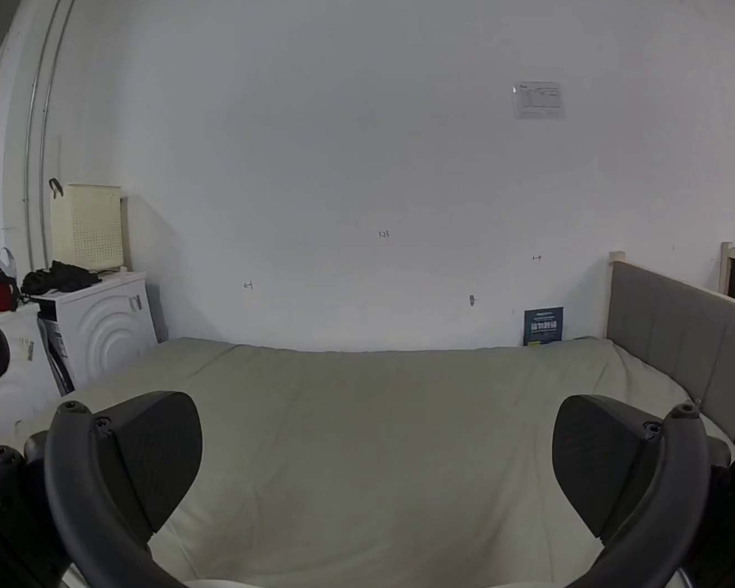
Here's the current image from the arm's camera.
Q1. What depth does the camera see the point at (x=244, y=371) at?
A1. 113cm

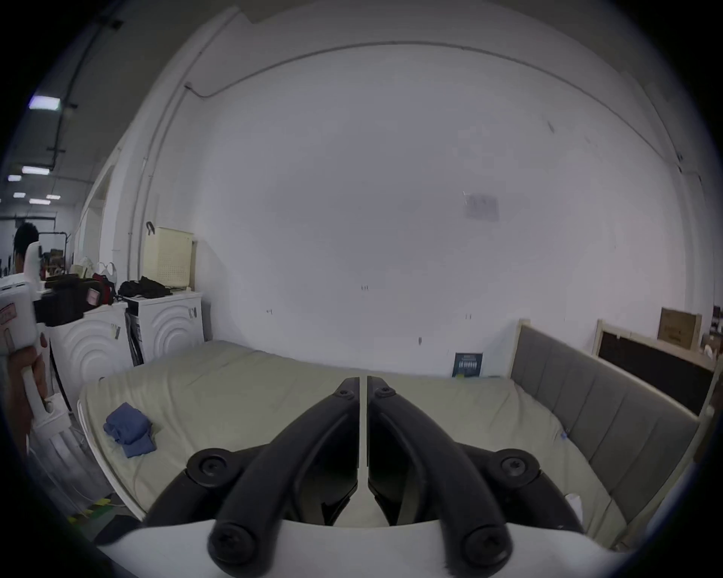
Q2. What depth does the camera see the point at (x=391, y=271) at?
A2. 119cm

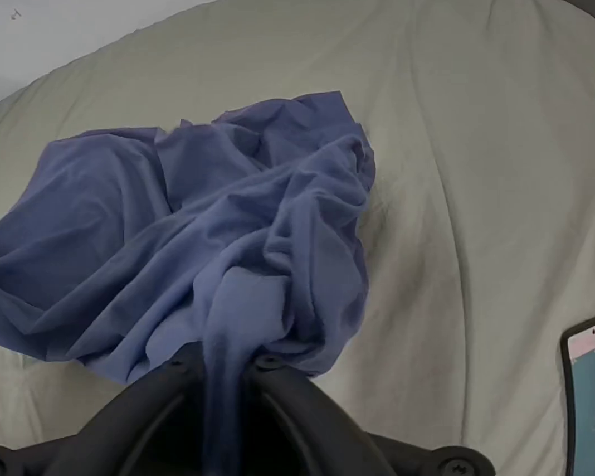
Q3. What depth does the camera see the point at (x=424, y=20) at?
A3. 43cm

